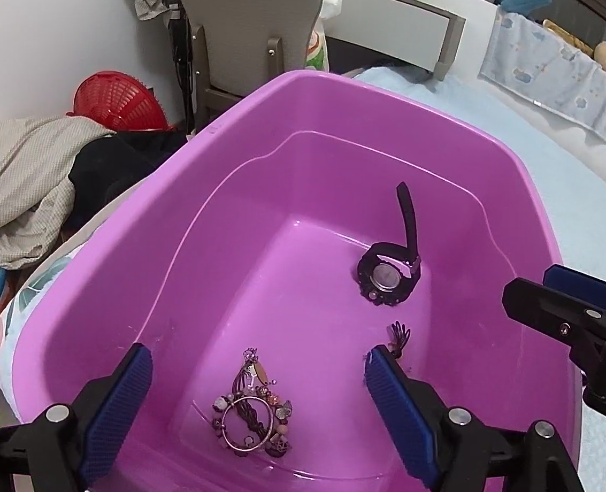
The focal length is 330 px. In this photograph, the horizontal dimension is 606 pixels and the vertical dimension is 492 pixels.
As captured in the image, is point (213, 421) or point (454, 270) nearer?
point (213, 421)

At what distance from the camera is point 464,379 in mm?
227

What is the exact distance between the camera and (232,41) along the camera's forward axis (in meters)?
0.75

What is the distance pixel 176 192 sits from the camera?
0.17m

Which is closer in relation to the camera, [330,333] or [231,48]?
[330,333]

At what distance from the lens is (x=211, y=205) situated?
8.36 inches

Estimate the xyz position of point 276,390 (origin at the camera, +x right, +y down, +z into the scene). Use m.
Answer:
(-0.022, 0.129, 0.273)

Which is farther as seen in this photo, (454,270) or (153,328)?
(454,270)

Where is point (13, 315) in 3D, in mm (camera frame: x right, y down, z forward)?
(-310, 73, 245)

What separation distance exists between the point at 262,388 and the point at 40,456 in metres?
0.24

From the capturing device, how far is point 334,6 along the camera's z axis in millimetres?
676

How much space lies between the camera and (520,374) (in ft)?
0.54

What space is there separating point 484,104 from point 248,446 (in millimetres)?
1172

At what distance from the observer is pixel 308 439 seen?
0.813 feet

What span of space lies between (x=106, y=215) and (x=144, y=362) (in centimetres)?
34.8

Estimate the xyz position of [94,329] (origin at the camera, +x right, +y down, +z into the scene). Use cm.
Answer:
(-9.2, 3.7, 12.1)

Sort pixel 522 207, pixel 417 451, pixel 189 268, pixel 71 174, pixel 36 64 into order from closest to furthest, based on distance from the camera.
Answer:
pixel 417 451, pixel 189 268, pixel 522 207, pixel 71 174, pixel 36 64

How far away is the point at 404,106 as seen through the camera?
0.30 metres

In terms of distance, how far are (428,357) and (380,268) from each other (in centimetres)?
11.0

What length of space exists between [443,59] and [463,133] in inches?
27.11

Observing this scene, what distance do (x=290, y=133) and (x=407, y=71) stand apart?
0.84 m

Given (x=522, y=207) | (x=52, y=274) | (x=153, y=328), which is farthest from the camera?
(x=52, y=274)

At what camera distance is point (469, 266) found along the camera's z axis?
30.7cm
